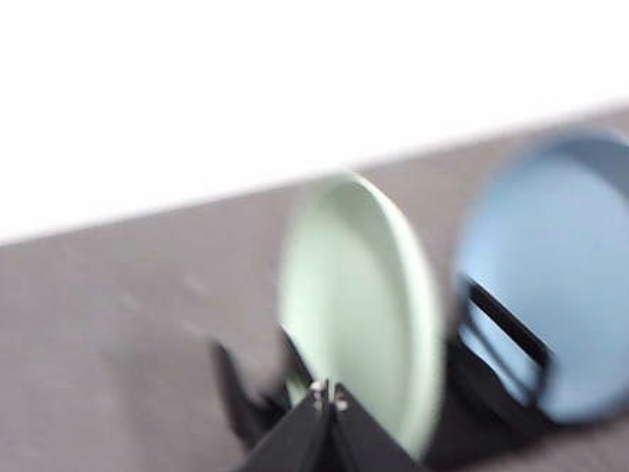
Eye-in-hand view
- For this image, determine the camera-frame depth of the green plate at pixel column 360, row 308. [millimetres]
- Estimated at 443 mm.
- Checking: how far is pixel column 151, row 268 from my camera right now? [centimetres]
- I'd say 69.3 cm.
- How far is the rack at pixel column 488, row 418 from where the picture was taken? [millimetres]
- Roughly 464 mm from the viewpoint.
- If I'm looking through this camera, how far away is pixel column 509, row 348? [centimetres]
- Approximately 50.5 cm.
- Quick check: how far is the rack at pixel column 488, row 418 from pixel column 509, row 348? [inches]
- ~2.6 in
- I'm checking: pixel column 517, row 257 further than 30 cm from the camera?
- Yep
